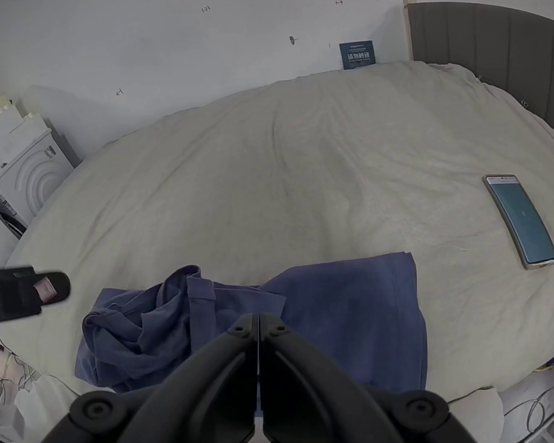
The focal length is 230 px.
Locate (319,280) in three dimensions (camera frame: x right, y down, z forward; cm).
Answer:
(3.9, 5.3, 20.3)

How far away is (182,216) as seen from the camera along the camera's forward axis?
1.238 feet

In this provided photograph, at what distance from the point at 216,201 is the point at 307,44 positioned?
0.997m

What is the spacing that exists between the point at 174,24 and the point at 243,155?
96.5 centimetres

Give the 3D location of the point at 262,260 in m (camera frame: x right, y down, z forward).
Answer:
(-0.018, 0.048, 0.279)

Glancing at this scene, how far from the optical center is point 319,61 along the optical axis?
95.1 cm

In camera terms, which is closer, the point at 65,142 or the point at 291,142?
the point at 291,142

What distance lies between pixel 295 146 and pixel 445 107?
39.1 cm

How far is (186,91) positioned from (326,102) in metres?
0.842

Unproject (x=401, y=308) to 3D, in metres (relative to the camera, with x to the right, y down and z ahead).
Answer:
(0.105, 0.072, 0.167)

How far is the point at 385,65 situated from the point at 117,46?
1.340 metres

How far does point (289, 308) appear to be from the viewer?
20.4 centimetres

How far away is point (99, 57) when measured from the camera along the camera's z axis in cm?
79.9

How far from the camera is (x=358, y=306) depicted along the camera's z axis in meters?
0.183

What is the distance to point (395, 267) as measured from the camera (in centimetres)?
19.0

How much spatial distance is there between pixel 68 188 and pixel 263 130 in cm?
98.4

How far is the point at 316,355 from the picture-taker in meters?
0.070

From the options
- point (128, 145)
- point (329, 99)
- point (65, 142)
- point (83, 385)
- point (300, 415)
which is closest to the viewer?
point (300, 415)

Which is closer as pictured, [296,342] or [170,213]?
[296,342]

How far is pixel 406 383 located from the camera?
13.2 cm

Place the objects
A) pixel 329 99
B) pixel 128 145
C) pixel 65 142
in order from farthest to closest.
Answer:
pixel 65 142 > pixel 128 145 > pixel 329 99

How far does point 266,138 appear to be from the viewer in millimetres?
494

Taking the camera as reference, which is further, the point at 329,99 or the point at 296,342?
the point at 329,99
